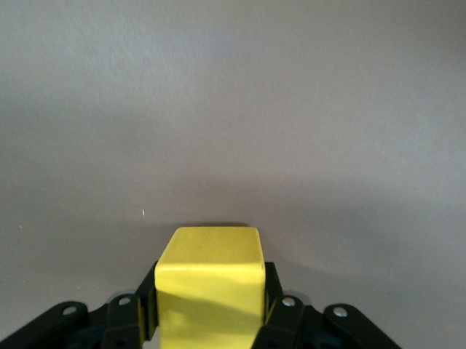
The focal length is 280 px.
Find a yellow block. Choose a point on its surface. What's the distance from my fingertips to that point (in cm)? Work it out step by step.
Where the fingertips would meet: pixel (216, 278), depth ≈ 16.4 cm
Yellow block: pixel (211, 267), depth ≈ 12.6 cm
Forward = object depth - fingertip depth = 12.6 - 16.4 = -3.8 cm
Right of the fingertips ≈ 0.0 cm
Down from the fingertips ≈ -1.9 cm
Straight-line distance = sqrt(forward^2 + right^2 + down^2) = sqrt((-3.8)^2 + 0.0^2 + (-1.9)^2) = 4.2 cm
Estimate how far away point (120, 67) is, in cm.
16.0
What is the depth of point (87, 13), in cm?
15.5
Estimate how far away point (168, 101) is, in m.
0.163
